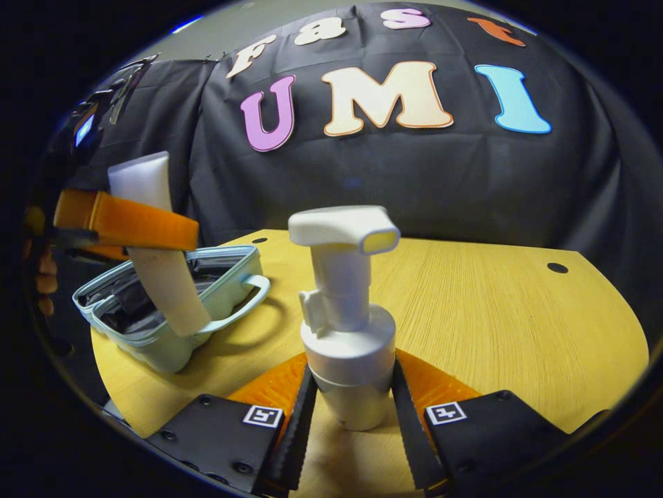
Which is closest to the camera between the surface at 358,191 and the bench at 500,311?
bench at 500,311
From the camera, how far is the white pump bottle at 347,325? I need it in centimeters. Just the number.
8.9
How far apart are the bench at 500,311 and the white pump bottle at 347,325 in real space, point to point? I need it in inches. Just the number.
11.0
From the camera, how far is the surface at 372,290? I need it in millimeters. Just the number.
363
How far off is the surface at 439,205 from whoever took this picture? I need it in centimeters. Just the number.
54.9
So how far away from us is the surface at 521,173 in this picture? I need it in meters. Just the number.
0.390
